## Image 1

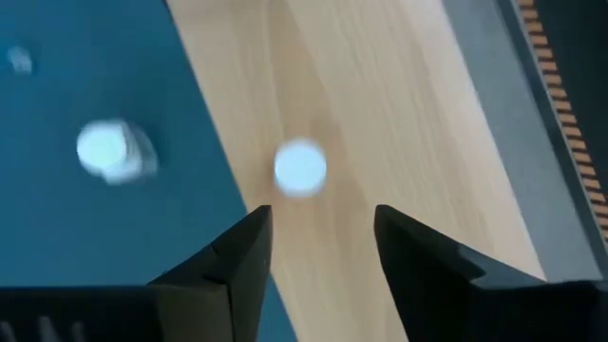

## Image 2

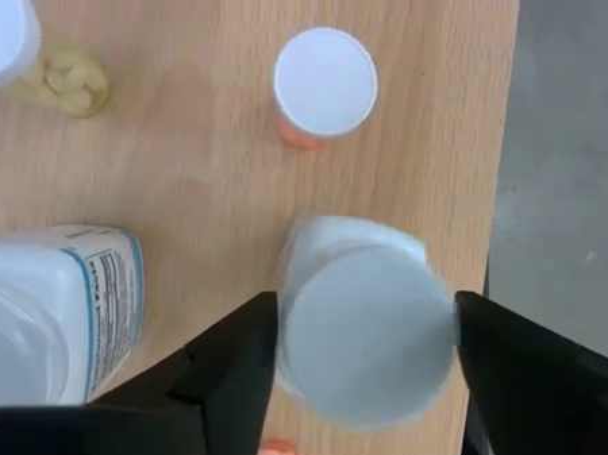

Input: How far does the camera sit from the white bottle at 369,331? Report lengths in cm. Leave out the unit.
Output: 9.4
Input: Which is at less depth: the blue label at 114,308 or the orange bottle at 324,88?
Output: orange bottle
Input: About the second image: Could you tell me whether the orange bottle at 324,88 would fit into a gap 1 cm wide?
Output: no
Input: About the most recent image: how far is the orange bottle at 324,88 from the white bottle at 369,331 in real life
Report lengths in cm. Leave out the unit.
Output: 5.9
